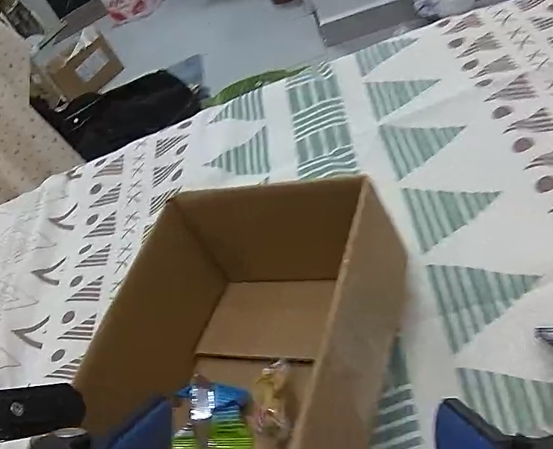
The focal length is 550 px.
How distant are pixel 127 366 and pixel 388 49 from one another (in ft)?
1.42

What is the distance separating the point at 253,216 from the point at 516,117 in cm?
24.4

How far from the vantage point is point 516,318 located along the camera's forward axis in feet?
1.05

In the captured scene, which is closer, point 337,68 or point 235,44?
point 337,68

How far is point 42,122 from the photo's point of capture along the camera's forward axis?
38.27 inches

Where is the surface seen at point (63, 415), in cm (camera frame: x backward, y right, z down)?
(-16.5, -7.2, 6.3)

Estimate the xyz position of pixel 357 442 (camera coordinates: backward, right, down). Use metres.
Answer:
(-0.266, 0.042, 0.113)

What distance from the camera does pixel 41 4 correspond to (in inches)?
120.66

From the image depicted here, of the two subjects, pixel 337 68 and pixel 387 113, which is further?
pixel 337 68

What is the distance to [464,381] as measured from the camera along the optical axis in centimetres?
30.8

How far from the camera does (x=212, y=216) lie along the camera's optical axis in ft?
1.30

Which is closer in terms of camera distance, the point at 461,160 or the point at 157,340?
the point at 157,340

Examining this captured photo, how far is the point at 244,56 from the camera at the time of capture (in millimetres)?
1764

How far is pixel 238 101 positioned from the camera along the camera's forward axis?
63.0 centimetres

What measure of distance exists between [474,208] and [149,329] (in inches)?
9.94

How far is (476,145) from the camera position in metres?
0.43

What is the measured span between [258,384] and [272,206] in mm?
119

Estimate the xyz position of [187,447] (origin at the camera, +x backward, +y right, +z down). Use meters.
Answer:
(-0.322, -0.058, 0.140)

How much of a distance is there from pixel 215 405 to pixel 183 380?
6.4 cm

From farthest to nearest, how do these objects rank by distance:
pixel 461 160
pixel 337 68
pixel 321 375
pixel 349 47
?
pixel 349 47
pixel 337 68
pixel 461 160
pixel 321 375

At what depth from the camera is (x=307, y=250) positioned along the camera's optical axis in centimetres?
38.6

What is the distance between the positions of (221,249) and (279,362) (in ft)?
0.35

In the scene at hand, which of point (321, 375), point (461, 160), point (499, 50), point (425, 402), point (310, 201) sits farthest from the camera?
point (499, 50)
